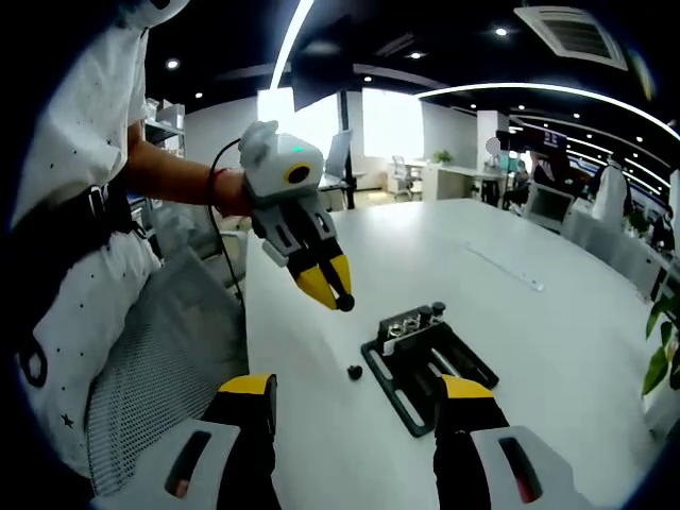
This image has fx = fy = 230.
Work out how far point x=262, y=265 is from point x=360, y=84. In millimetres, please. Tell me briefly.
Going straight from point x=262, y=265 to point x=360, y=84 covers 5153 millimetres.
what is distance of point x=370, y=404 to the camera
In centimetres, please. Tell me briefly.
The estimated depth of point x=370, y=404 from the camera is 23.3 centimetres.
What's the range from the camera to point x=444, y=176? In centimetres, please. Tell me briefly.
Seen from the camera, point x=444, y=176 lies at a depth of 360.6 centimetres.
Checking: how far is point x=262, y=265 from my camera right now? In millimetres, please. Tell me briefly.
Relative to the camera, point x=262, y=265 sits at a depth of 542 millimetres.
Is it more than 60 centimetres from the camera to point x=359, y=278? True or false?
false
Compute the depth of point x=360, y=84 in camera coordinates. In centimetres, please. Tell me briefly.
The camera is separated from point x=360, y=84 by 368.0 centimetres.
